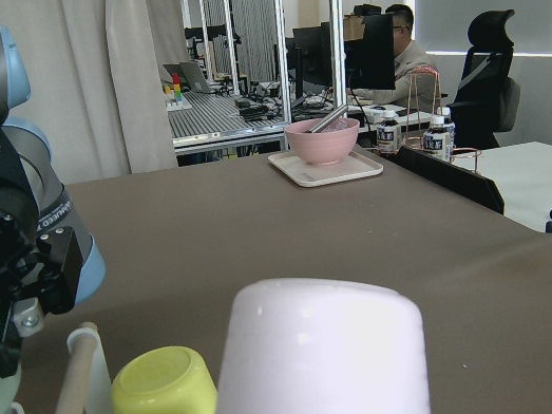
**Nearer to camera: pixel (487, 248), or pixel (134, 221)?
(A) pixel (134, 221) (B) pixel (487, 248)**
(B)

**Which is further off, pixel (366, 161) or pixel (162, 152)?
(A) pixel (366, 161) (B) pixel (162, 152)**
(B)

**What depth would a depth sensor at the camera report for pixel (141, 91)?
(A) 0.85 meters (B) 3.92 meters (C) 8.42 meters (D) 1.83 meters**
(D)

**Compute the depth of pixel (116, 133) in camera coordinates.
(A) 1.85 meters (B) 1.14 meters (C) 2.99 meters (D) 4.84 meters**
(A)

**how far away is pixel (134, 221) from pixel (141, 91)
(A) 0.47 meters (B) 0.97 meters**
(B)

